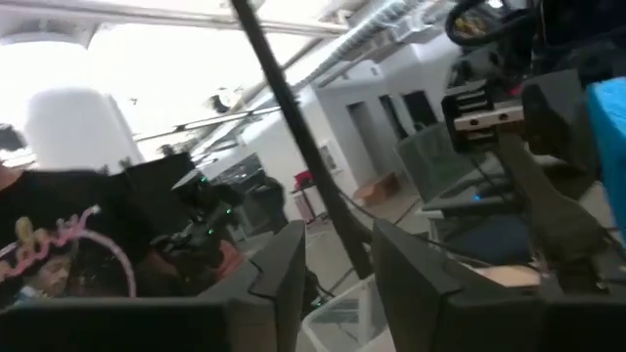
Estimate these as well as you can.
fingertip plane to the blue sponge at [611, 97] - 5.5 cm
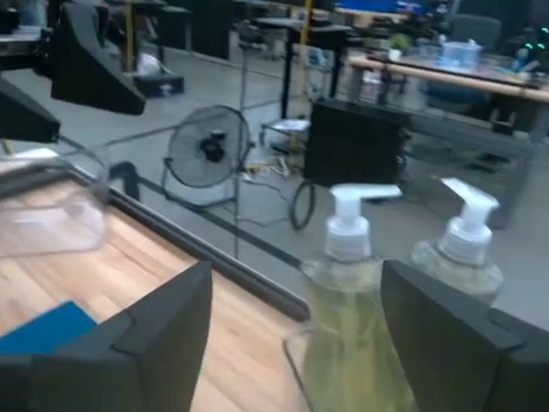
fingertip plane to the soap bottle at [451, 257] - 12.9 cm
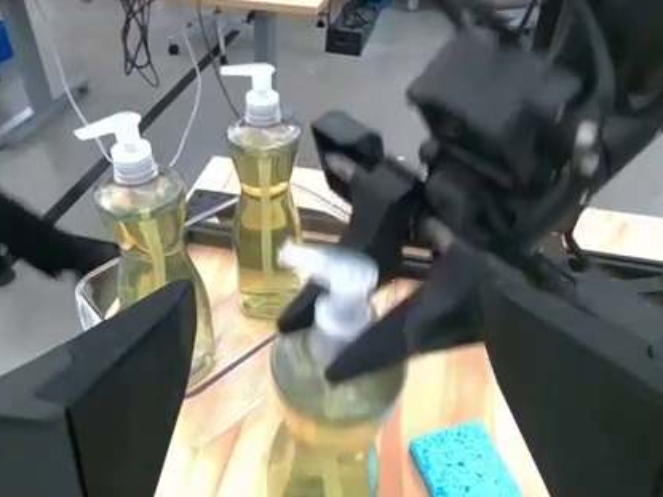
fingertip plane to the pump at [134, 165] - 23.3 cm
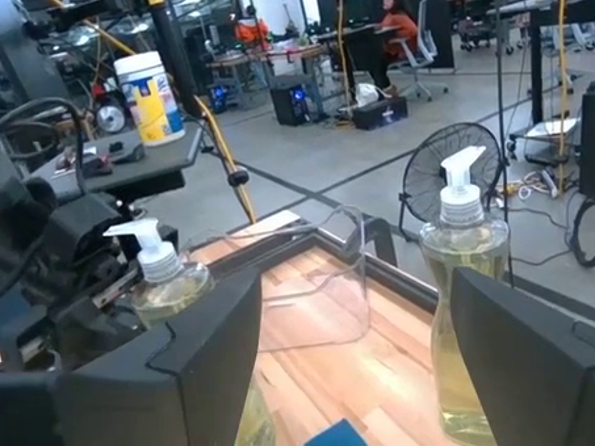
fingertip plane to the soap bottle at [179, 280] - 19.1 cm
